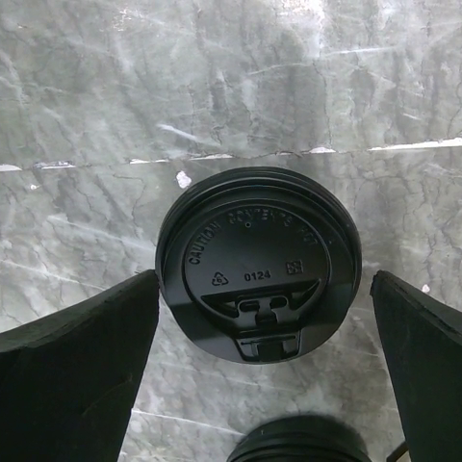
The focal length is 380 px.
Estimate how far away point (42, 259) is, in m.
0.167
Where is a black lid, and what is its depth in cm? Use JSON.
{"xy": [258, 260], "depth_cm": 15.1}
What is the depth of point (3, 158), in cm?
14.7
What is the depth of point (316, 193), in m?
0.150
